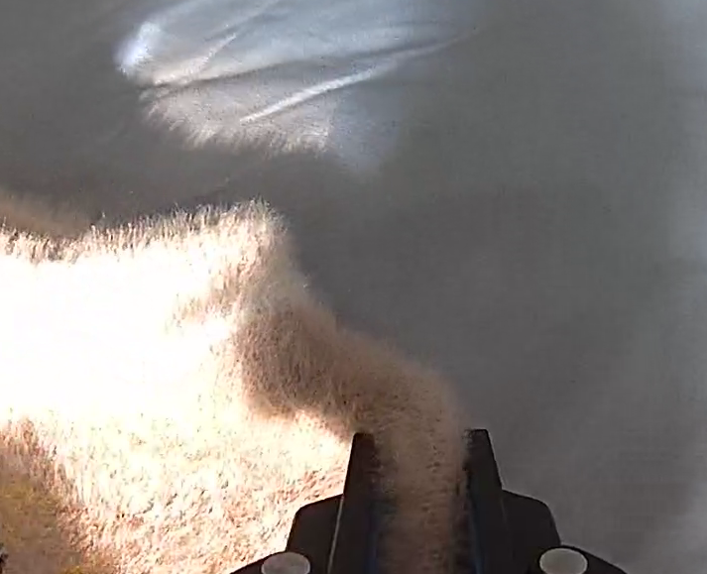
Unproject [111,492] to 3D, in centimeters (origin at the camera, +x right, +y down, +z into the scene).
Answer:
(-5.4, 4.4, 12.1)

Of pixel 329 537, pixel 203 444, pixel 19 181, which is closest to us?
pixel 329 537

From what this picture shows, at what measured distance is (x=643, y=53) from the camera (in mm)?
201

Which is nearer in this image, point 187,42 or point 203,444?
point 203,444

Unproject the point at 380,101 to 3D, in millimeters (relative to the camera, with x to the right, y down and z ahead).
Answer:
(8, -63, 201)

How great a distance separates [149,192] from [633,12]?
20.0 cm

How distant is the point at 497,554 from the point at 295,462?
0.165 feet

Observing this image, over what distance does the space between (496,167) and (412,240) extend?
0.037 metres

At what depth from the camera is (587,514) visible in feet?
0.429

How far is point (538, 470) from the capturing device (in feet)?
0.453

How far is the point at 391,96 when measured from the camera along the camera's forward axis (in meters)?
0.202

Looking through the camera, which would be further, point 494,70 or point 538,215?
point 494,70

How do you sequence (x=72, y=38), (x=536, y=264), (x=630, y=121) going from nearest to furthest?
1. (x=536, y=264)
2. (x=630, y=121)
3. (x=72, y=38)

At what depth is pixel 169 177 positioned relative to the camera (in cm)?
20.0

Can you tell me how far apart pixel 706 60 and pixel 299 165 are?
0.161 meters

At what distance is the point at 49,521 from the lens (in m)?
0.121

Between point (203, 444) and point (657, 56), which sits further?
point (657, 56)

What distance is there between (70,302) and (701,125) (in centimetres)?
20.4

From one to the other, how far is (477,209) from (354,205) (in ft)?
0.120

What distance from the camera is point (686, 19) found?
0.688 feet

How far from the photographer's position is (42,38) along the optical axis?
0.258 m

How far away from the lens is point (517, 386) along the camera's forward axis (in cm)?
14.9

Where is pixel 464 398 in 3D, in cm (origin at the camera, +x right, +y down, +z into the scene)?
(2.8, 2.8, 14.9)
